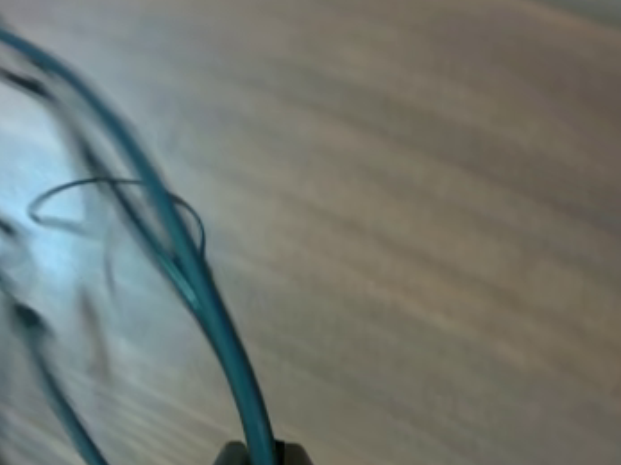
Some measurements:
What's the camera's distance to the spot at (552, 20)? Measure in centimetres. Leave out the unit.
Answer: 63.9
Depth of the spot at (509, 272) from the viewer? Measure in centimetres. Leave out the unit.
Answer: 51.3
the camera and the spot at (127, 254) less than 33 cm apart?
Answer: No.
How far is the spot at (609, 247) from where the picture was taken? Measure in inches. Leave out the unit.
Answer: 20.7
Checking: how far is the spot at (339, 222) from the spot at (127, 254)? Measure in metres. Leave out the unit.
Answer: 0.191
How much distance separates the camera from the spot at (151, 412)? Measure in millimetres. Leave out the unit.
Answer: 450
